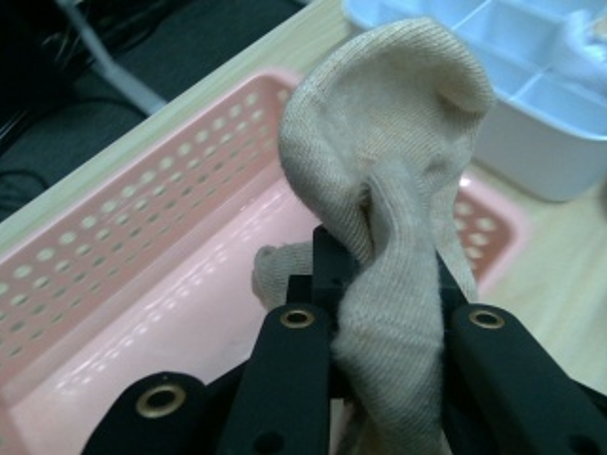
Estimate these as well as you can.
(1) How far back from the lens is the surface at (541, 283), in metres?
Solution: 0.265 metres
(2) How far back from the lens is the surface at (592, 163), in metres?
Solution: 0.246 metres
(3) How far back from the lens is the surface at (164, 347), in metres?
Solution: 0.287 metres
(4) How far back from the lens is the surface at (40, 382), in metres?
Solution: 0.289 metres
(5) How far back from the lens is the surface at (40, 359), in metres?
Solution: 0.292 metres
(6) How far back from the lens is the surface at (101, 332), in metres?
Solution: 0.300 metres
